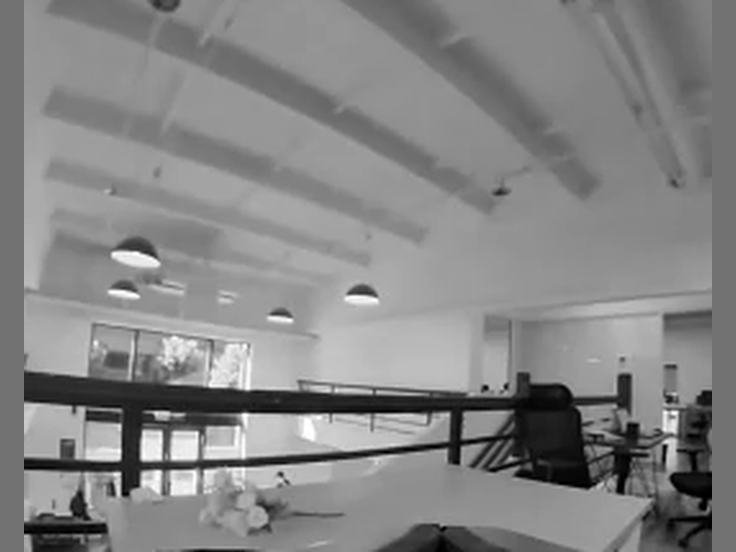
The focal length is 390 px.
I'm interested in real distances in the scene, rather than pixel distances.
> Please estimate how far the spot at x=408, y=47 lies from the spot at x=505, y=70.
0.92 m.
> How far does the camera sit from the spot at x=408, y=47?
2.85 m.
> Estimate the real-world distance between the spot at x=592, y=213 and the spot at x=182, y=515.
5.18 m.
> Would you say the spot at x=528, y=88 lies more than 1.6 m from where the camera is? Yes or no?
Yes.
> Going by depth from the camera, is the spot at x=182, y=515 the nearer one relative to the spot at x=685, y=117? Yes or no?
Yes.
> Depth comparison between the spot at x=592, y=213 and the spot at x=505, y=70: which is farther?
The spot at x=592, y=213.
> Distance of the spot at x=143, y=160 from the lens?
4.80 m.
